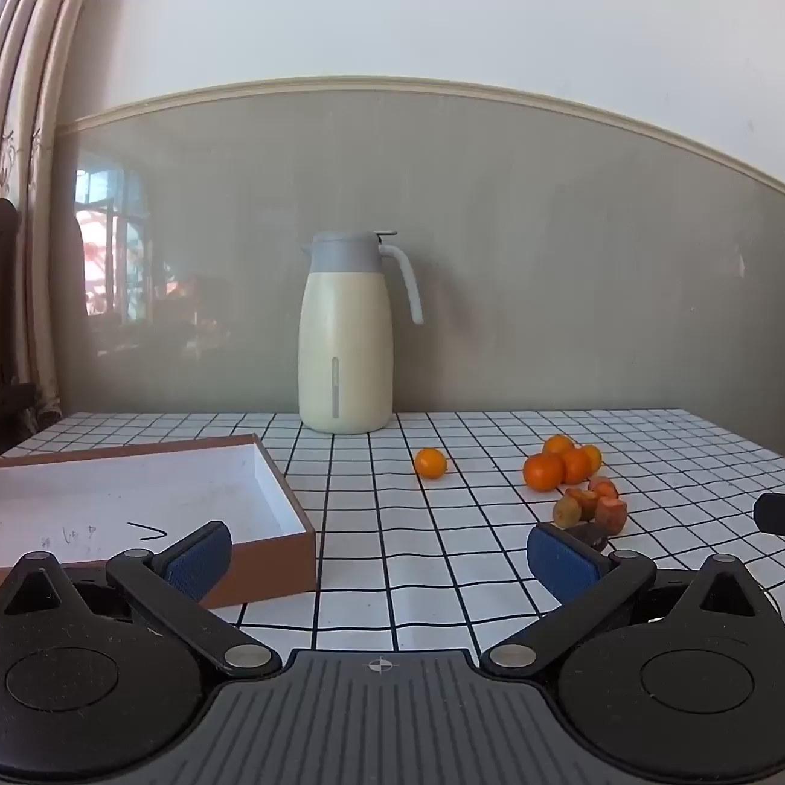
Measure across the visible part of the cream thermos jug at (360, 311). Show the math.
True size ≈ 26.6 cm
Edges: (357, 432), (363, 232)
Size in pixels = √((363 - 357)² + (432 - 232)²) = 200 px
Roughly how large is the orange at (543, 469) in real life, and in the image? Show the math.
True size ≈ 3.8 cm
Edges: (543, 453), (543, 491)
Size in pixels = 491 - 453 = 38 px
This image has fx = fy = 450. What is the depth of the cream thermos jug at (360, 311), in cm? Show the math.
Distance = focal length · true size / size in pixels = 450 · 26.6 / 200 = 59.9 cm
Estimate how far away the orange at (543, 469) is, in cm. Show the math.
Distance = focal length · true size / size in pixels = 450 · 3.8 / 38 = 45.0 cm
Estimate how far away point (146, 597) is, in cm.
7.2
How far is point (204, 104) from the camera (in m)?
0.598
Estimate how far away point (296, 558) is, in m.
0.275
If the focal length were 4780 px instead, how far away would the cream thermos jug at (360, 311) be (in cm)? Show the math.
Distance = focal length · true size / size in pixels = 4780 · 26.6 / 200 = 635.7 cm
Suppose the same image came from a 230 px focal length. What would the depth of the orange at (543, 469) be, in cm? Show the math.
Distance = focal length · true size / size in pixels = 230 · 3.8 / 38 = 23.0 cm
